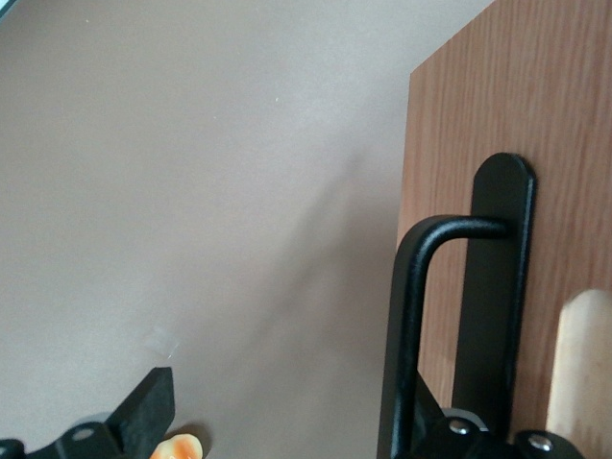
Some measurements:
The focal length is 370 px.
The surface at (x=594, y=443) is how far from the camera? around 9.7 cm
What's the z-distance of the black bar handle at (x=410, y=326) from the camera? around 11.0 cm
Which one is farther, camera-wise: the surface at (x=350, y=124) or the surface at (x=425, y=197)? the surface at (x=350, y=124)
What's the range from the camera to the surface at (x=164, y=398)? around 13.9 cm
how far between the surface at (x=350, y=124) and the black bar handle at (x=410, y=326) around 28.5 cm
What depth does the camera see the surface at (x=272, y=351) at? around 37.3 cm
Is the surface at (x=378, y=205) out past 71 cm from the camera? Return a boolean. false
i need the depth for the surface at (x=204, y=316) around 36.2 cm
